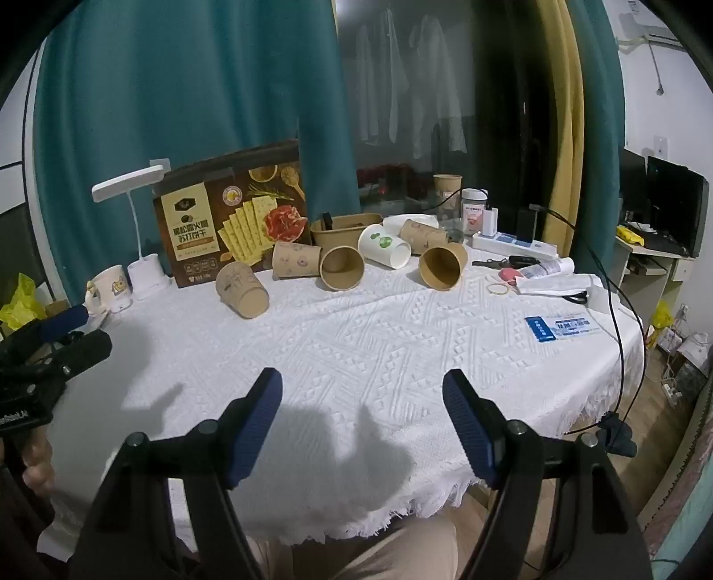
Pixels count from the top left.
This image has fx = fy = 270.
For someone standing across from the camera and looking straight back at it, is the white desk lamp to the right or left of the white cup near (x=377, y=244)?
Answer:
right
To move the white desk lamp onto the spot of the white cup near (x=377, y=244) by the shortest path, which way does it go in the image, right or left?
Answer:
right
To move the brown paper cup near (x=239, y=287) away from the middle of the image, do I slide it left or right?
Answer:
left
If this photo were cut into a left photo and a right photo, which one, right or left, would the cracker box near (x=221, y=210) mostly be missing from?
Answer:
right
